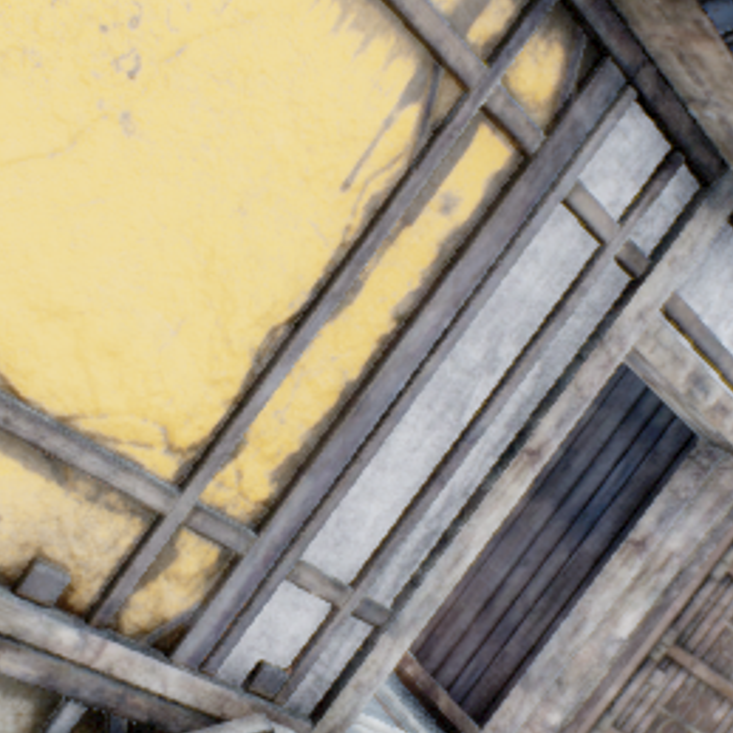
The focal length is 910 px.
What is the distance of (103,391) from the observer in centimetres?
283

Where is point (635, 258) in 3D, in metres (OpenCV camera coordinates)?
(1.05, -0.43, 3.77)

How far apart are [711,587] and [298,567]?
225 cm

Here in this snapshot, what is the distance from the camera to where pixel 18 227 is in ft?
8.32

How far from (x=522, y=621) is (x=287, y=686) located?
256 cm

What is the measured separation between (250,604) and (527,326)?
152 cm

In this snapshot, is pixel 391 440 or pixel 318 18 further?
pixel 391 440

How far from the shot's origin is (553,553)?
590 centimetres

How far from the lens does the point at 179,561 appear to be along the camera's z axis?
319 cm

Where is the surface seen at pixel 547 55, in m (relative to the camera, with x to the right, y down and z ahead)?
(0.61, -1.08, 3.28)

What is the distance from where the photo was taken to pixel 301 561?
11.2 ft

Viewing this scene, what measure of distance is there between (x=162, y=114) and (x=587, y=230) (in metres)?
1.76

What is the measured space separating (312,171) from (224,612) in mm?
1631

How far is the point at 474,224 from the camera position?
3.36 m

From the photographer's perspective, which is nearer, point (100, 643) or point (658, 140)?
point (100, 643)

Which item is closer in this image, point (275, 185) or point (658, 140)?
point (275, 185)

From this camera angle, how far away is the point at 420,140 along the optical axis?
10.3 ft

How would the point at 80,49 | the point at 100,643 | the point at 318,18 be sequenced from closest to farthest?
the point at 80,49
the point at 318,18
the point at 100,643

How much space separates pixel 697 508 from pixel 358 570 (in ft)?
6.45

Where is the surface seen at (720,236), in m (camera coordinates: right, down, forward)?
(1.47, -0.54, 4.02)

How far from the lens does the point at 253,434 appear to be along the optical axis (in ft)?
10.4

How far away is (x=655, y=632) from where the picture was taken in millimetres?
4527

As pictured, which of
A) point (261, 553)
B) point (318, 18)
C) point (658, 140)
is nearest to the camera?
point (318, 18)
